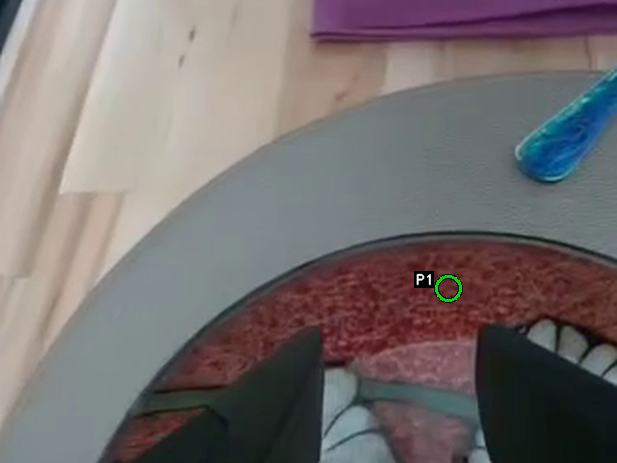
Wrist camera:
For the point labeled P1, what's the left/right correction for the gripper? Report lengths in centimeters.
2.2cm to the right
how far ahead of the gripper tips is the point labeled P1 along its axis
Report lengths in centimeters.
approximately 7.2cm
